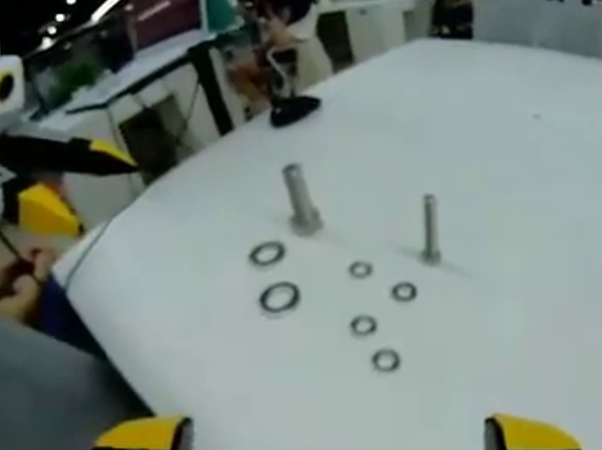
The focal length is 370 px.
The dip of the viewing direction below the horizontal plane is 35°.
